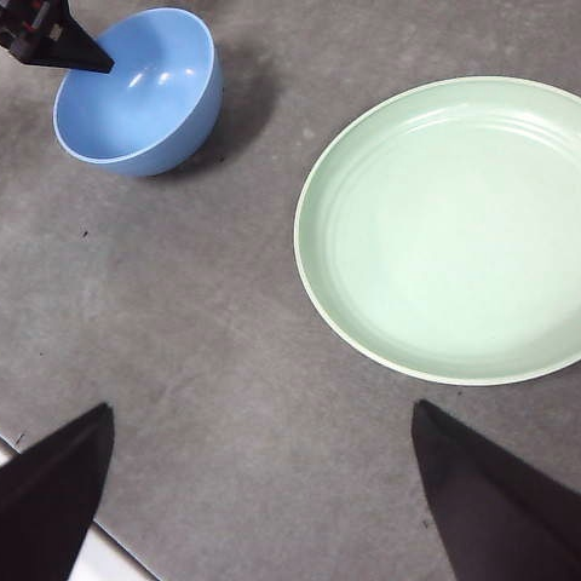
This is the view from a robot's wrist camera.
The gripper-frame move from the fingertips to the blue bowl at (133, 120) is 10.5 centimeters left, 3.9 centimeters up and 36.1 centimeters forward.
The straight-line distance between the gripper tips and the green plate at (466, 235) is 25.2 centimeters.
